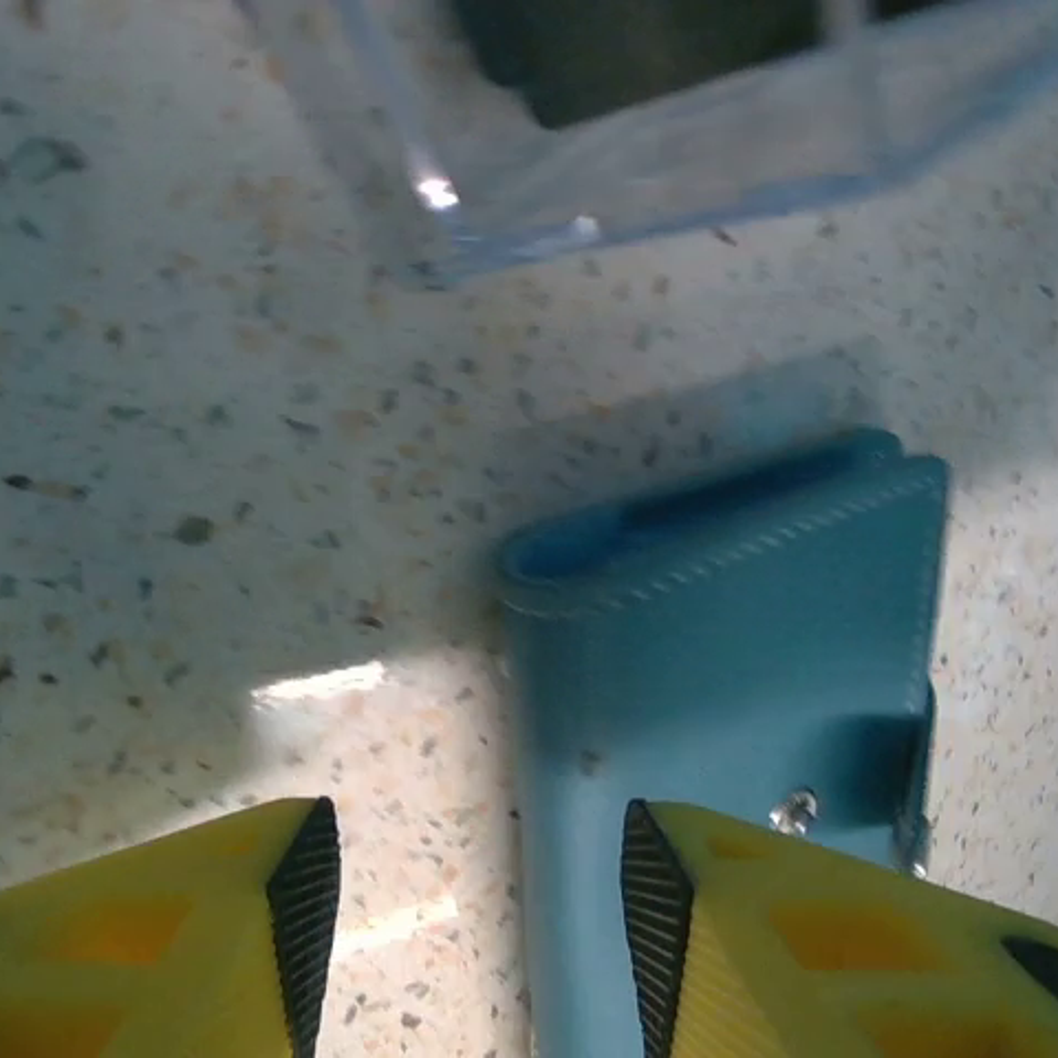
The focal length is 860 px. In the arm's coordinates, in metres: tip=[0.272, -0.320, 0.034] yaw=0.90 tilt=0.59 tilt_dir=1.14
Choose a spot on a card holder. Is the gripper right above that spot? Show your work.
Card holder: pixel (735, 662)
Where the gripper would land: (386, 743)
Gap right in the image ≈ 0.039 m
Gap up in the image ≈ 0.010 m
Image right, in the arm's axes = (cos(yaw), sin(yaw)) = (cos(0.90), sin(0.90)) = (0.622, 0.783)
Image up, in the arm's axes = (-sin(yaw), cos(yaw)) = (-0.783, 0.622)
Move = gap right · image right + gap up · image up = 0.039 · (0.622, 0.783) + 0.010 · (-0.783, 0.622) = (0.016, 0.037) m
Goal = tip + move = (0.272, -0.320) + (0.016, 0.037) = (0.288, -0.283) m
Distance to move = √(0.016² + 0.037²) = 0.040 m
Lined up (within 0.02 m)? 0.040 ≥ 0.02, so no
